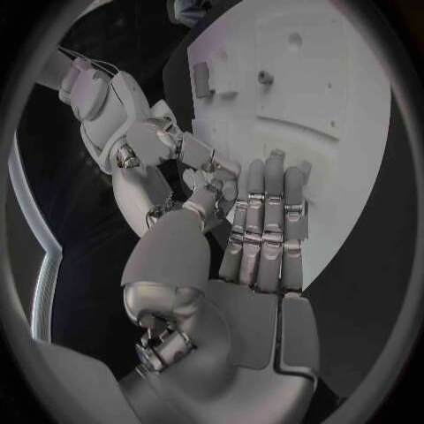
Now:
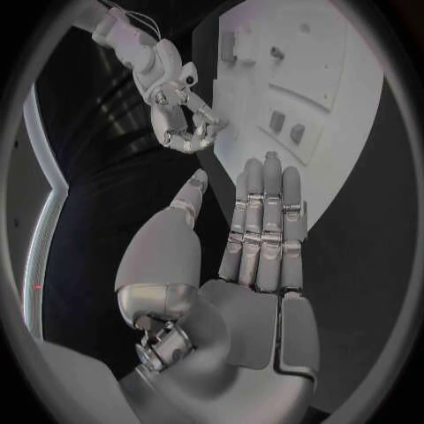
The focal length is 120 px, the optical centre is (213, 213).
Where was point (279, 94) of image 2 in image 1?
[273, 127]
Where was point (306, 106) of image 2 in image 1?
[309, 139]
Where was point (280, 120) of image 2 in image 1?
[281, 161]
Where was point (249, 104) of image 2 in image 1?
[237, 143]
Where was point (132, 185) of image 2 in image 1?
[126, 240]
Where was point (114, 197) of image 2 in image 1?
[109, 256]
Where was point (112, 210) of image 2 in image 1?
[109, 270]
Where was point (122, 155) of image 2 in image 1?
[111, 209]
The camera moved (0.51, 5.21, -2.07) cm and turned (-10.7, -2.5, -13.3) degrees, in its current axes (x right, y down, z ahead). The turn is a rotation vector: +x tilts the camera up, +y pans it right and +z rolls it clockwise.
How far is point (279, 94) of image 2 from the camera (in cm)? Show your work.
Same point in image 1: (273, 127)
Lens distortion: too large to triangulate
Estimated depth ~ 12.7 cm
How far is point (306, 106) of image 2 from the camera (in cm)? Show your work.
Same point in image 1: (309, 139)
Lens distortion: too large to triangulate
Estimated depth ~ 9.9 cm
